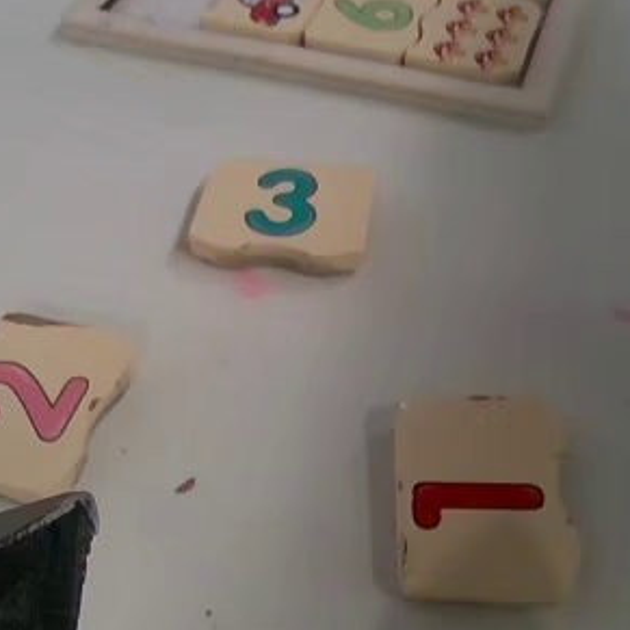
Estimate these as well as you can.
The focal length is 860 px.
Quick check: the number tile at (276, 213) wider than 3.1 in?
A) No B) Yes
A
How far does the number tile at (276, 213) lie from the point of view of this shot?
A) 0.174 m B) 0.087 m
A
